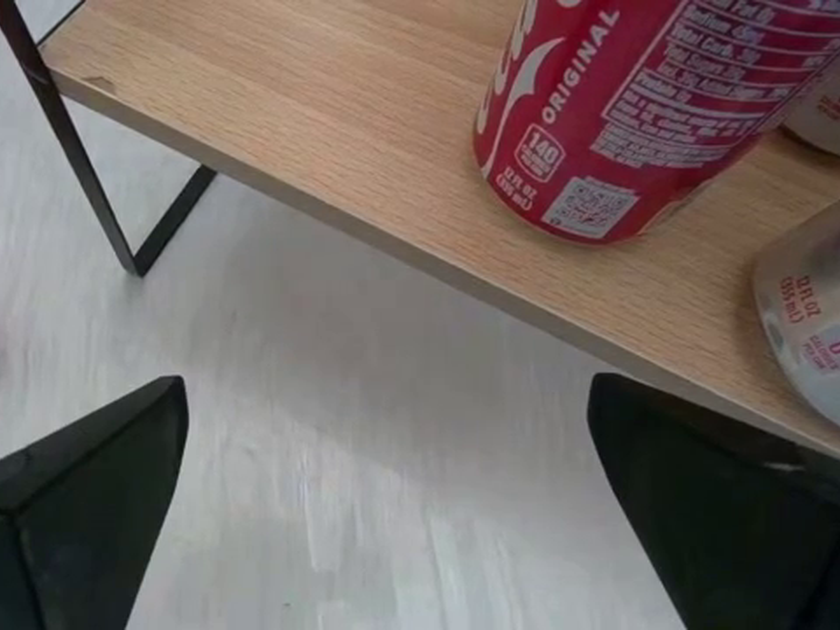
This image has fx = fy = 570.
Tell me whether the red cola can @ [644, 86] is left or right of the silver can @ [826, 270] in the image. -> left
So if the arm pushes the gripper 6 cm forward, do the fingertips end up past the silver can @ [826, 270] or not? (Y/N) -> Y
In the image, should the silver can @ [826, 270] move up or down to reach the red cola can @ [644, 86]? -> up
